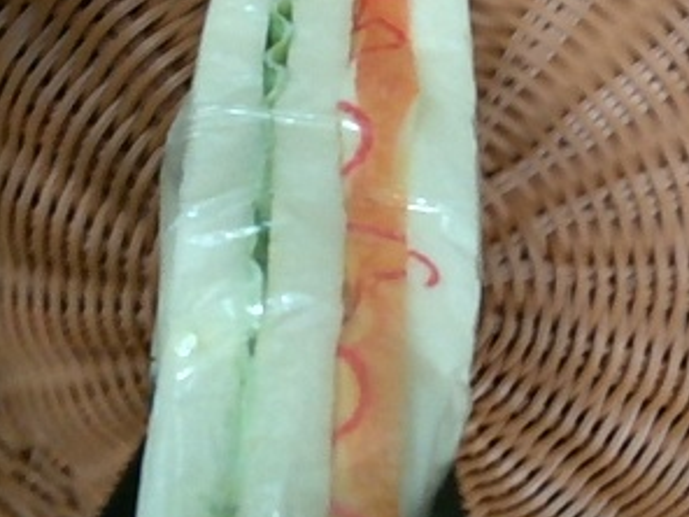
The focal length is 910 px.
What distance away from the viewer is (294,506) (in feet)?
0.410

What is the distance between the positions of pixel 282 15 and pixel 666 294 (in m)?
0.119

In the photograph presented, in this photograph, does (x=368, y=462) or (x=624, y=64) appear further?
(x=624, y=64)

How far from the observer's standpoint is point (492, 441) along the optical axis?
0.787 feet

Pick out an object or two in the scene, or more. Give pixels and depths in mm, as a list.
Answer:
- sandwich (315,320): 135 mm

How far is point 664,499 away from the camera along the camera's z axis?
244mm

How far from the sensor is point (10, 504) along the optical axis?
0.809 ft

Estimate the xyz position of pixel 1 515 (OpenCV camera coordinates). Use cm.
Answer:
(-9.0, 6.7, 24.5)

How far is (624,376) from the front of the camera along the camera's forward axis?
9.06 inches

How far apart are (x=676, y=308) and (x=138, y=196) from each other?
134 mm

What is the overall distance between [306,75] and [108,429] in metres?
0.131

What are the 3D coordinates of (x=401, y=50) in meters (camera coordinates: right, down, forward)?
(0.010, -0.038, 0.160)

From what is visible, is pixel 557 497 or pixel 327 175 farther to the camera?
pixel 557 497

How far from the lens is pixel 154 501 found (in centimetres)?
12.7

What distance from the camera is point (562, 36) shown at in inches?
7.94

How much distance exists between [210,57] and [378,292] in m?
0.054

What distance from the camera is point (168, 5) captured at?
20.6cm

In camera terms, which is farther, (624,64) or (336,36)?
(624,64)
